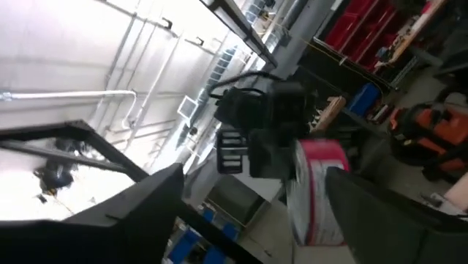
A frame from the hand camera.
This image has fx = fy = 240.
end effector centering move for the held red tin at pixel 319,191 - 5cm to the right / 4cm down
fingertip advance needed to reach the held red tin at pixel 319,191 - 5cm
